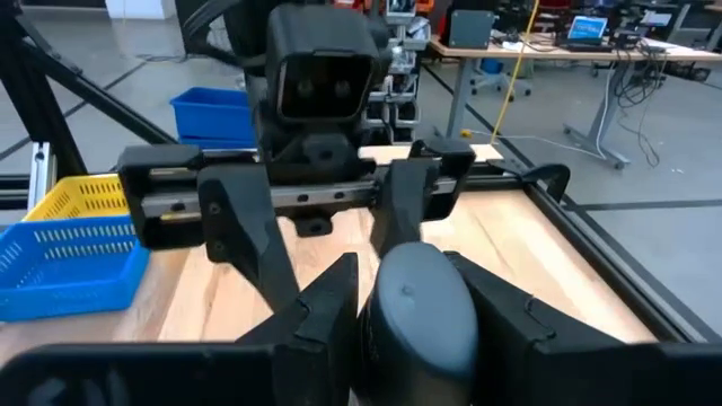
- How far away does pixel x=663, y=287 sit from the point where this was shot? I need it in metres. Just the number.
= 1.60
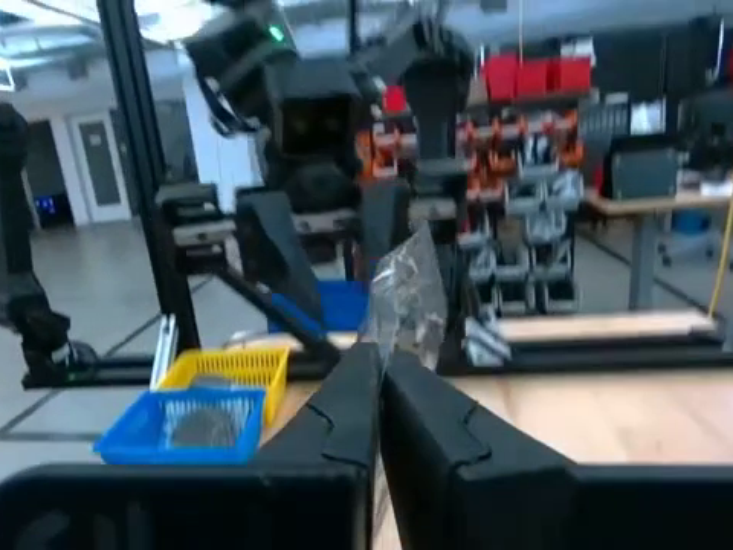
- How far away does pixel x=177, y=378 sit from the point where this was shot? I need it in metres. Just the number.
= 0.60
